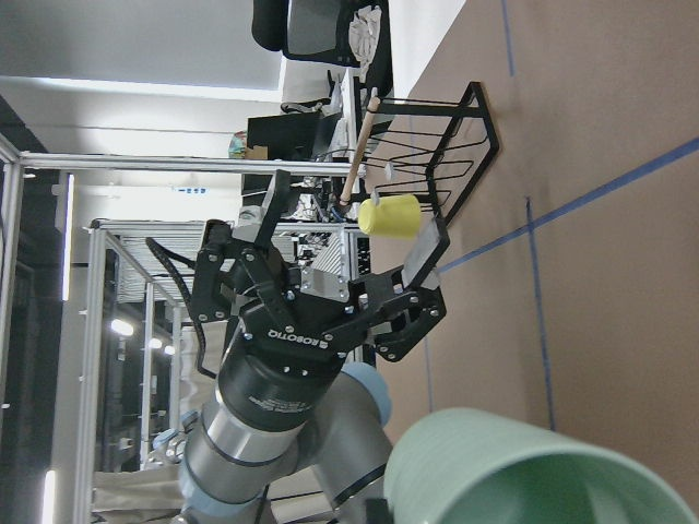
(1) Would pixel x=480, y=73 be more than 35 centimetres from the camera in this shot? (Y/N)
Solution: Y
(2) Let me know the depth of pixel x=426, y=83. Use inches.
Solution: Roughly 38.6 inches from the viewpoint.
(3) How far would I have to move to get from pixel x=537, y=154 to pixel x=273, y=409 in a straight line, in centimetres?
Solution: That's roughly 44.1 centimetres.
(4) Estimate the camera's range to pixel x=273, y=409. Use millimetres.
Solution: Pixel x=273, y=409 sits about 374 millimetres away.
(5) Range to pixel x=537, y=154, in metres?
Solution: Roughly 0.612 metres from the viewpoint.
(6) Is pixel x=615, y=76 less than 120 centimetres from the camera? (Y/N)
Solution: Y
